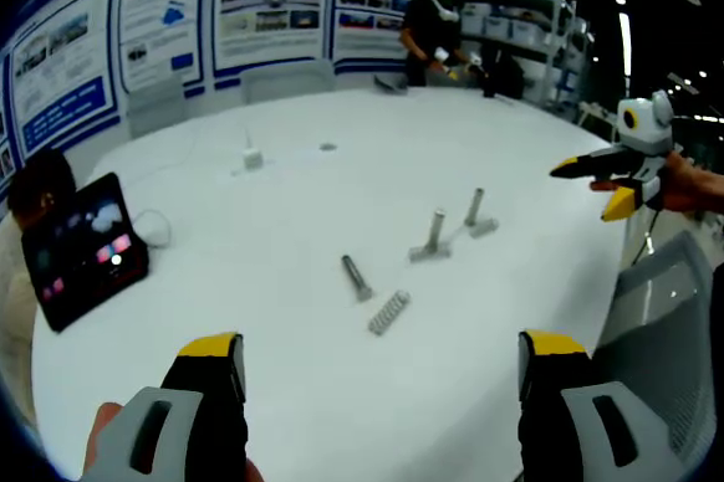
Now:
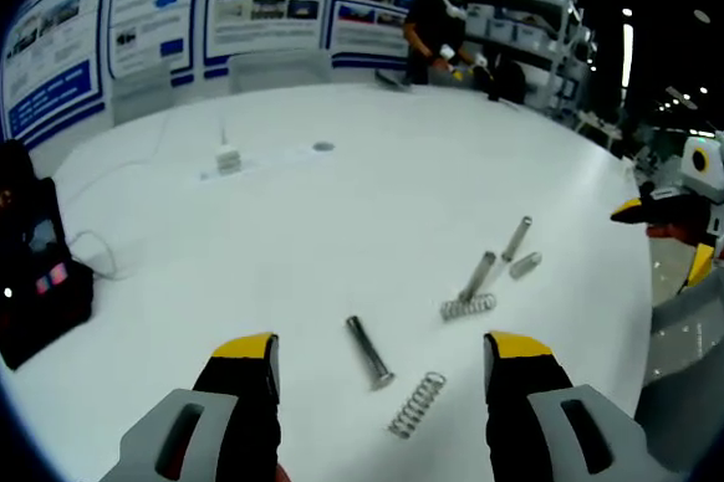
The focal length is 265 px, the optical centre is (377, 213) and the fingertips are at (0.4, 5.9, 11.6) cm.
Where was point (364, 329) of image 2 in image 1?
[353, 265]
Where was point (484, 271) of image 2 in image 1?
[438, 224]
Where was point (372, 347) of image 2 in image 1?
[358, 274]
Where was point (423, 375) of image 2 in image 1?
[394, 292]
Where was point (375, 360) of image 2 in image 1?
[359, 281]
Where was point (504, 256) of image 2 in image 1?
[466, 221]
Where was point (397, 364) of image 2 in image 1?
[375, 284]
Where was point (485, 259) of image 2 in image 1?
[436, 215]
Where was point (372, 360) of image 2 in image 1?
[357, 281]
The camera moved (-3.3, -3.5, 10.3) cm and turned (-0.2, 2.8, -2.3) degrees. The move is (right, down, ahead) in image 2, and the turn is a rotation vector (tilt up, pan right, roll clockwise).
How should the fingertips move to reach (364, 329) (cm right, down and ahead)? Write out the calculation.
In image 1: (353, 265)
Lens distortion: too large to triangulate
Depth ≈ 19.4 cm
Right of the camera ≈ -1.0 cm
Down from the camera ≈ 9.1 cm
From the fingertips = (right, down, depth) - fingertips = (-1.0, 9.1, 19.4) - (0.4, 5.9, 11.6) = (-1.4, 3.2, 7.8) cm
Would the fingertips close on that exact spot? no
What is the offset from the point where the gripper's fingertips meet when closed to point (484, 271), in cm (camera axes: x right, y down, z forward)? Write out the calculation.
In image 1: (438, 224)
Lens distortion: too large to triangulate
Depth ≈ 20.2 cm
Right of the camera ≈ 8.8 cm
Down from the camera ≈ 4.8 cm
From the fingertips = (right, down, depth) - fingertips = (8.8, 4.8, 20.2) - (0.4, 5.9, 11.6) = (8.4, -1.1, 8.6) cm
Would the fingertips close on that exact spot? no
